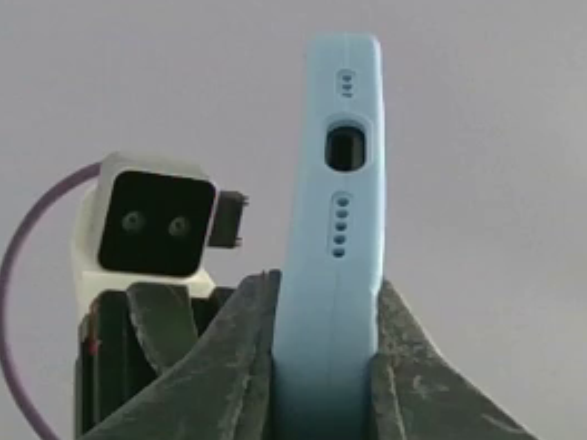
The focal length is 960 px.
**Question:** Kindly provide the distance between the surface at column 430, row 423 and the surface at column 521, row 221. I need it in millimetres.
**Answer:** 787 millimetres

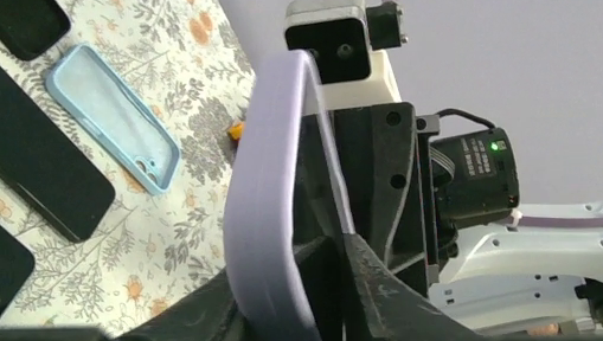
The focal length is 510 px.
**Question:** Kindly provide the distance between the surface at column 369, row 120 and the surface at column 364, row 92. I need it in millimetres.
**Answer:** 29 millimetres

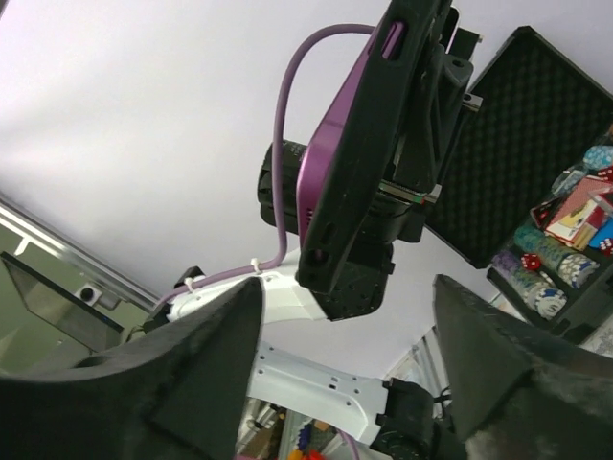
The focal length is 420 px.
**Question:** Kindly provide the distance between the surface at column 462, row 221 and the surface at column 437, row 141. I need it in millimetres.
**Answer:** 479 millimetres

